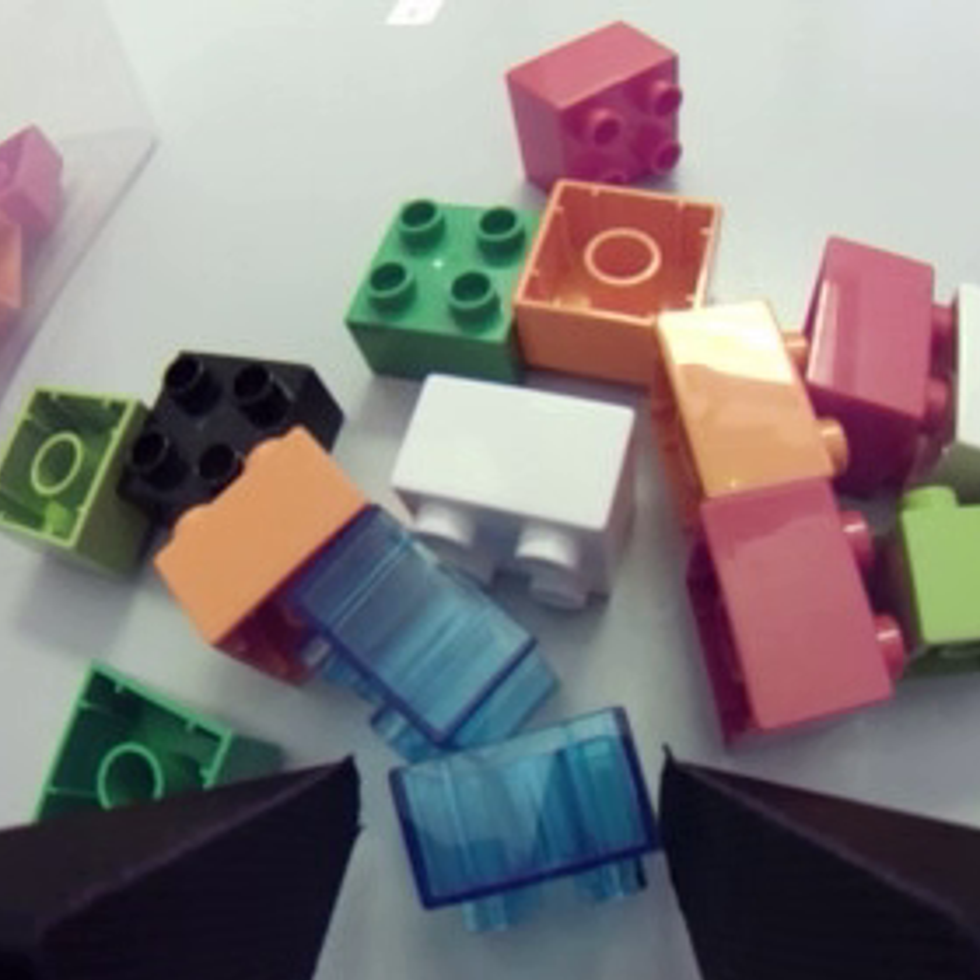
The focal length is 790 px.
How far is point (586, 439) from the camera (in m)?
0.110
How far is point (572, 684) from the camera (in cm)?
13.1
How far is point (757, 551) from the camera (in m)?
0.101
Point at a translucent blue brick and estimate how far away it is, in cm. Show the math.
Position in the image: (523, 813)
Endpoints: (406, 854), (647, 794)
Size in the image = √((647 − 406)² + (854 − 794)²) = 248 px
True size ≈ 3.3 cm
Distance from the camera = focal length × true size ÷ size in the image = 790 × 3.3 ÷ 248 = 10.5 cm
